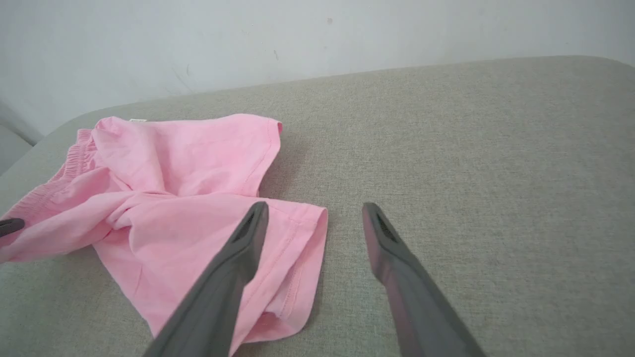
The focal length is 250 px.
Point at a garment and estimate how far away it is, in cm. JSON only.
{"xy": [149, 196], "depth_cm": 19.7}
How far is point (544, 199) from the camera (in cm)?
18.0
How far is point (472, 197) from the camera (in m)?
0.19
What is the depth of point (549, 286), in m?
0.14
